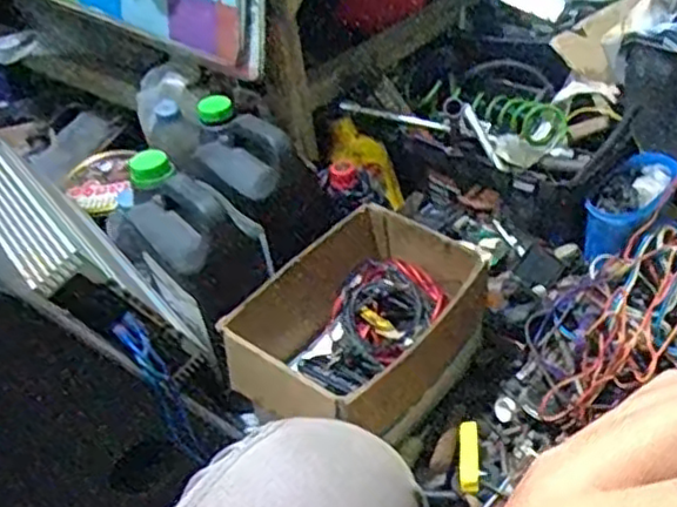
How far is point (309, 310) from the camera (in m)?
0.886
